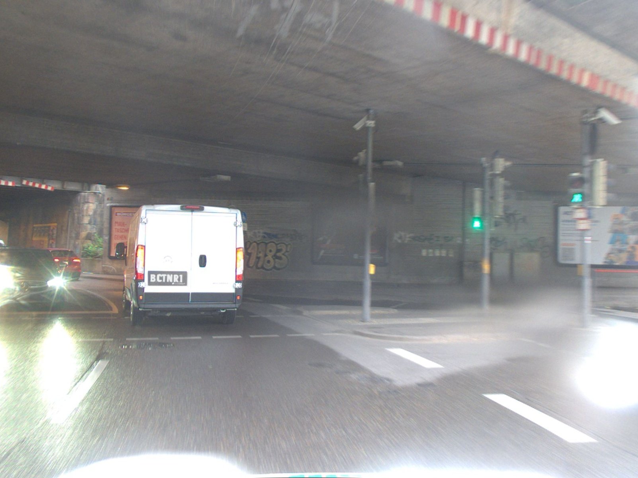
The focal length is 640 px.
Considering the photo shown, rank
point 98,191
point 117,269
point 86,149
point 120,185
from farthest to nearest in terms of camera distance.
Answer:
1. point 98,191
2. point 117,269
3. point 120,185
4. point 86,149

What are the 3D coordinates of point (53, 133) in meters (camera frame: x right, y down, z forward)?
(-8.28, -3.13, 19.92)

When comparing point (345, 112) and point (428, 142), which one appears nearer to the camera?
point (345, 112)

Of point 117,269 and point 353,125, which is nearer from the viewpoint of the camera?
point 353,125

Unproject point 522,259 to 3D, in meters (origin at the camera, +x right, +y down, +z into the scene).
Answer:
(9.44, 0.91, 30.05)

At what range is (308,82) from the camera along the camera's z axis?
11541 millimetres

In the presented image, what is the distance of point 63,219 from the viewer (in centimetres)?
3872

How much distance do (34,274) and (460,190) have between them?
69.7 ft

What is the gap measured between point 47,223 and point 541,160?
103ft

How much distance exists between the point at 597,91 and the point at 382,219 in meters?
20.5

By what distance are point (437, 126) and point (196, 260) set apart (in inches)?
269

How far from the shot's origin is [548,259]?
30.2 meters

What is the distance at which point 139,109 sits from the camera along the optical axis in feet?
47.7

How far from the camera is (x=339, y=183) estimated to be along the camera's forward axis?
1123 inches

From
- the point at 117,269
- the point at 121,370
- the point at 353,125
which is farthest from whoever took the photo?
the point at 117,269

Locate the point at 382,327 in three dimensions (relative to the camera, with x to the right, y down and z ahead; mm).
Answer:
(1152, 1525, 11685)

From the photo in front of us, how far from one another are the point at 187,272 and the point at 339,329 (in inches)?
118

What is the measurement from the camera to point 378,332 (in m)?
11.1

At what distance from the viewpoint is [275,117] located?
14919 mm

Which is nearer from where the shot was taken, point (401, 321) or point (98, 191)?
point (401, 321)

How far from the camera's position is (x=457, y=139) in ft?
56.0

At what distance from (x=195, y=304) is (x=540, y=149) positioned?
11.4 m

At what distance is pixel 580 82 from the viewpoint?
1094 centimetres
